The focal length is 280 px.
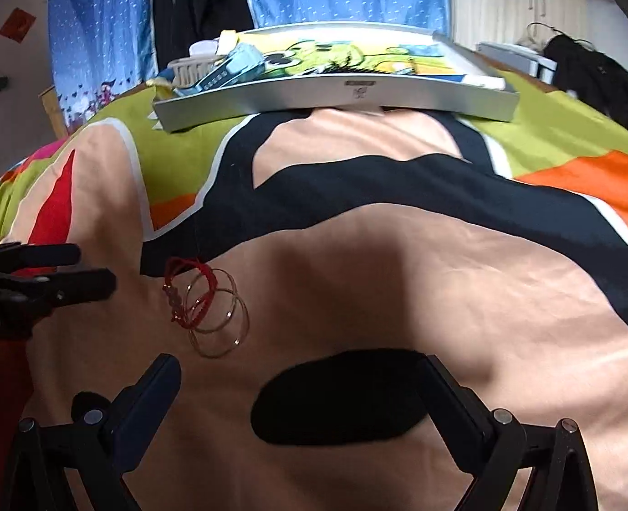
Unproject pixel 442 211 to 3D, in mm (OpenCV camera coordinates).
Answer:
(83, -29, 167)

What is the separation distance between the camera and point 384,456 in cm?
10.4

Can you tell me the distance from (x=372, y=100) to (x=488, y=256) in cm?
15.8

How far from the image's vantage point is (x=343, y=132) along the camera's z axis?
212mm

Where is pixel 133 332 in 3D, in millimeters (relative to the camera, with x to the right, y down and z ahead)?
(-118, 49, 151)

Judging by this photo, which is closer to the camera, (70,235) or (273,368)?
(273,368)

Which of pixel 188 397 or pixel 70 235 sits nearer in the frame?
pixel 188 397

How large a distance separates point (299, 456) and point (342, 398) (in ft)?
0.127

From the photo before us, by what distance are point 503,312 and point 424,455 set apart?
8.3 cm

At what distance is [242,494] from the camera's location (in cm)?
8.3

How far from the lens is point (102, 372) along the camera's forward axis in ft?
0.387

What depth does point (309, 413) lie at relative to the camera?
0.419 ft

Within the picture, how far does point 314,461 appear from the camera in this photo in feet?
0.346

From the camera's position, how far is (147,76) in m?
0.780

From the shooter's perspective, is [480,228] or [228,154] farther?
[228,154]

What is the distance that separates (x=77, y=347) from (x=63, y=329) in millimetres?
27

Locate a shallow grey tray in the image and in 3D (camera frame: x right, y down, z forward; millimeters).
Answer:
[339, 96], at (23, -133, 207)

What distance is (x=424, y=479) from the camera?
3.49 inches
